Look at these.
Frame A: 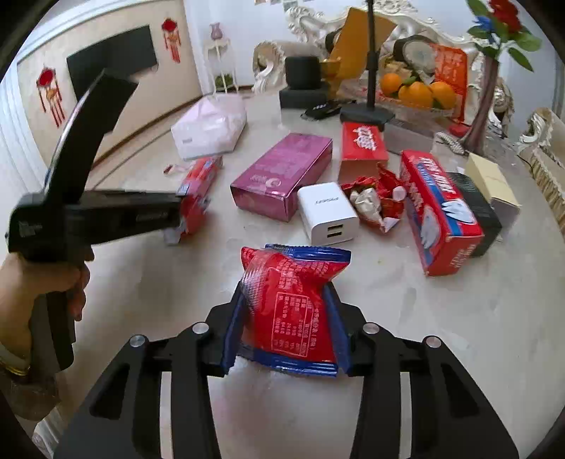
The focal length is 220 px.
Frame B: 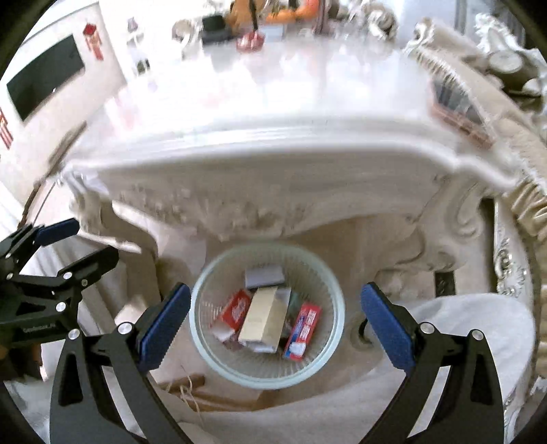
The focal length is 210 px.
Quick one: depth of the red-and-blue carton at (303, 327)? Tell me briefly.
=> The camera is 0.334 m from the red-and-blue carton at (303, 327).
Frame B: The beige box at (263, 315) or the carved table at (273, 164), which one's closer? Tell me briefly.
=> The nearer one is the carved table.
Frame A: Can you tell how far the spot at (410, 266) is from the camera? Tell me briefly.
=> 0.146 m or so.
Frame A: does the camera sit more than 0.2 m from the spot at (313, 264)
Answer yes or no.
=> no
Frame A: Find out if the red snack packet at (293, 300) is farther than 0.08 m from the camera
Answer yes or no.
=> yes
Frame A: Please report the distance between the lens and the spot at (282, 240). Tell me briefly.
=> 0.175 m, roughly.
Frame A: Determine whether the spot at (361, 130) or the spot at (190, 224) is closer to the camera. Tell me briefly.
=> The spot at (190, 224) is closer.
